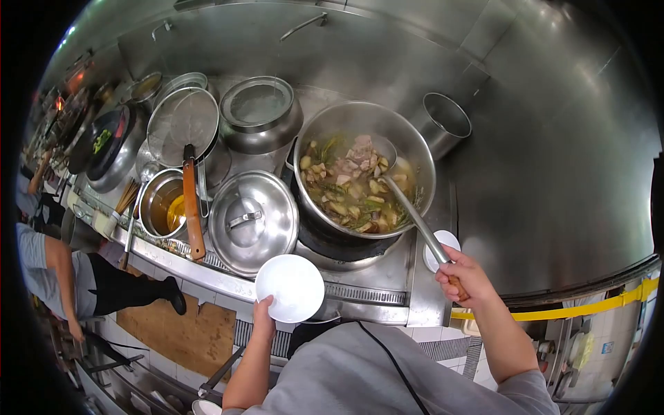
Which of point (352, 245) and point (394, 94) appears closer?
point (352, 245)

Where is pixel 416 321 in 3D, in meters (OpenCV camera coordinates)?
(0.289, 0.453, 0.705)

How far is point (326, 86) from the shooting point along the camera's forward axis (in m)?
1.015

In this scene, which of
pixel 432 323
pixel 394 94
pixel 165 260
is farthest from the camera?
pixel 394 94

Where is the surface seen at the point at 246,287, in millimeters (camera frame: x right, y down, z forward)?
(-324, 276, 623)

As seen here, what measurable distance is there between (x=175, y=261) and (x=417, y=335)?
1745 mm

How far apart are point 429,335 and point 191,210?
6.132 feet

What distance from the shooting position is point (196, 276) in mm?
608

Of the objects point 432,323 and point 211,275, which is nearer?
point 211,275

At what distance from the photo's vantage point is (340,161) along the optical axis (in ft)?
1.941

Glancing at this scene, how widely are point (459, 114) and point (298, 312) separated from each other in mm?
1031

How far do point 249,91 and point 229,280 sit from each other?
78.0cm

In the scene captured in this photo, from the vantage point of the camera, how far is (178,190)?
0.609 metres

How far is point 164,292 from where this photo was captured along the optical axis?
3.648 ft

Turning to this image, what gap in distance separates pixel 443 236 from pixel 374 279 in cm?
31.8

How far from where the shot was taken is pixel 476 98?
754mm

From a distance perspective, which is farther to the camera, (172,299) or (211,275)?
(172,299)

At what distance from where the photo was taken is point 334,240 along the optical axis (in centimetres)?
68.9

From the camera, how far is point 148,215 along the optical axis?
1.708 ft

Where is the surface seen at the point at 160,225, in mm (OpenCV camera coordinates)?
(-678, 77, 573)

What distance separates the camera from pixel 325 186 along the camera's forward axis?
54.8 centimetres

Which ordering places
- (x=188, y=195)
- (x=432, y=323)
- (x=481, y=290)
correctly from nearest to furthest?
1. (x=481, y=290)
2. (x=188, y=195)
3. (x=432, y=323)

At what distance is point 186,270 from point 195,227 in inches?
12.04
